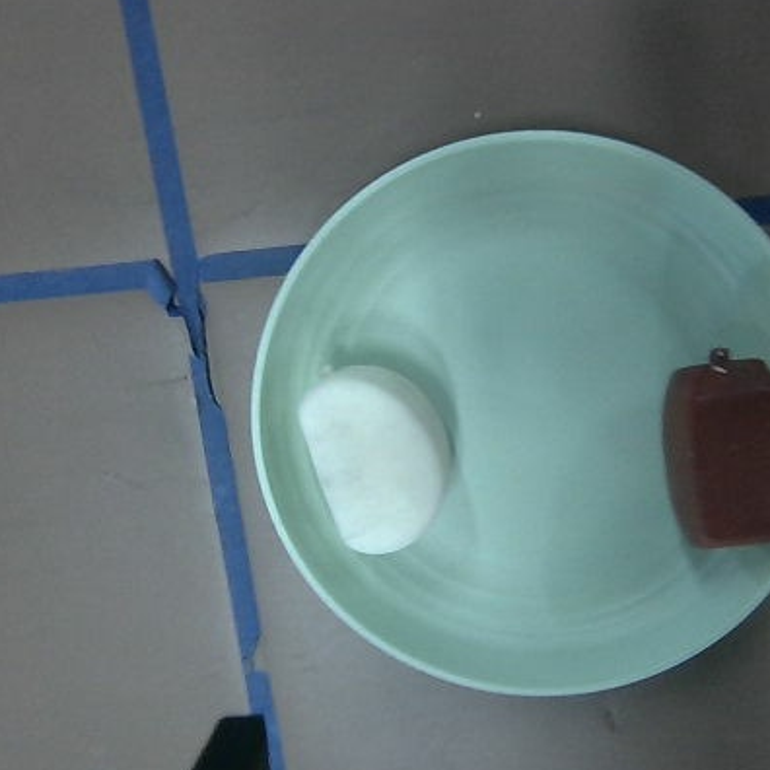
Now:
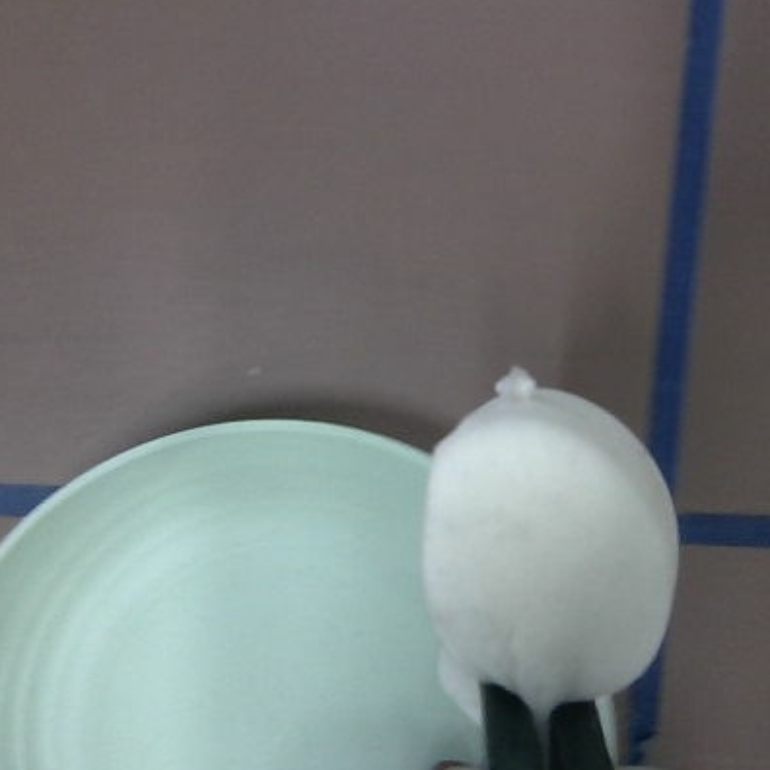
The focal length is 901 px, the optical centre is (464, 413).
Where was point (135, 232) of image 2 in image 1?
[362, 3]
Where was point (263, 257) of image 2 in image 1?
[477, 9]
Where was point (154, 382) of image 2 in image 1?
[396, 137]
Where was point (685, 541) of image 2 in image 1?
out of view
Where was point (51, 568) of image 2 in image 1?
[342, 304]
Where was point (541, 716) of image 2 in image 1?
on the gripper
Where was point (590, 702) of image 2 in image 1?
on the gripper
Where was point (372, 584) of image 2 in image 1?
[606, 285]
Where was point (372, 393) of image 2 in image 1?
[586, 119]
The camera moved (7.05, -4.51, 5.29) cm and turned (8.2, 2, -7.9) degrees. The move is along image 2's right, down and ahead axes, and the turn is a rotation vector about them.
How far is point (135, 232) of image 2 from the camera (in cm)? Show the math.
In image 1: (362, 3)
Lens distortion: small
With the camera's turn undone = (362, 3) rotated by (-8.2, -2, 7.9) degrees = (382, 137)
Disparity in x = 382 - 135 = 247 px
Pixels from centre = 382 - 464 = -82 px
Depth = (focal length * move right - pixels from centre * move ahead) / disparity = (901 * 7.05 - (-82) * 5.29) / 247 = (6352.05 - (-433.78)) / 247 = 6785.83 / 247 = 27.5 cm
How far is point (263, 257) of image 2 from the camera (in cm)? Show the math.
In image 1: (477, 9)
Lens distortion: small
With the camera's turn undone = (477, 9) rotated by (-8.2, -2, 7.9) degrees = (490, 159)
Disparity in x = 490 - 263 = 227 px
Pixels from centre = 490 - 464 = 26 px
Depth = (focal length * move right - pixels from centre * move ahead) / disparity = (901 * 7.05 - 26 * 5.29) / 227 = (6352.05 - 137.54) / 227 = 6214.51 / 227 = 27.4 cm
